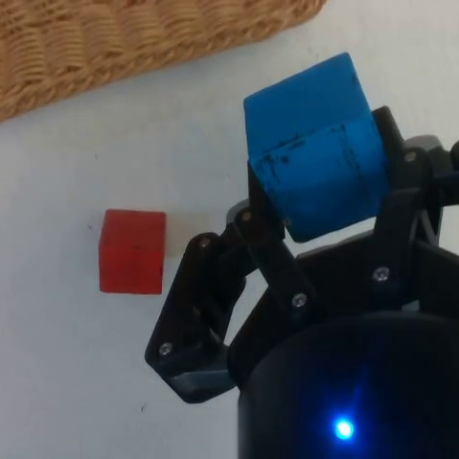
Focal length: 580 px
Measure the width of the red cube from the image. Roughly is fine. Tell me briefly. The true width of the red cube is 5 centimeters.
